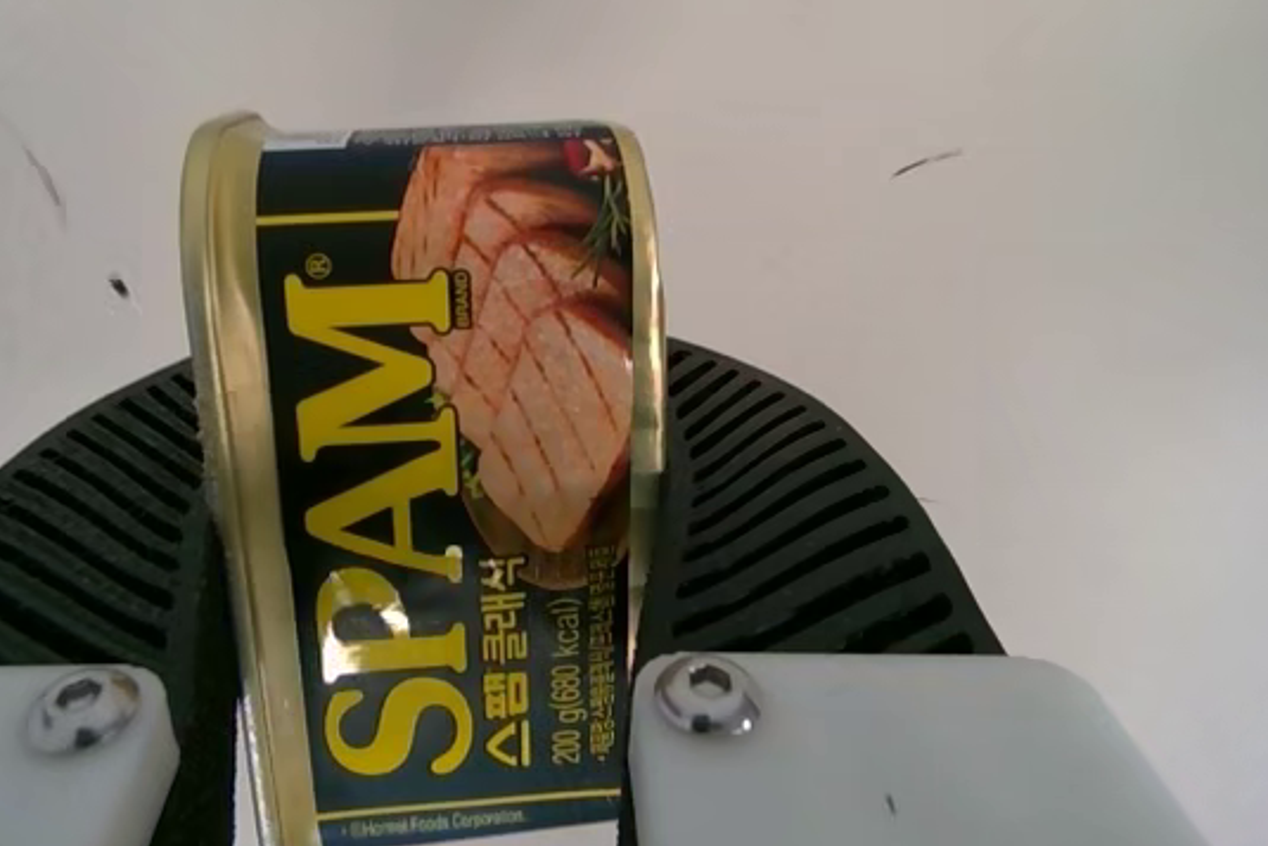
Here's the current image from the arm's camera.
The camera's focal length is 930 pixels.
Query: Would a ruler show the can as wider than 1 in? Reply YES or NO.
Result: YES
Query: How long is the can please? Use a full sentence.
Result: The true length of the can, not its pixel size, is 3.2 in.
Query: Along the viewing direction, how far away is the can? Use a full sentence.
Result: Measured from the camera, the can is 3.7 in away.
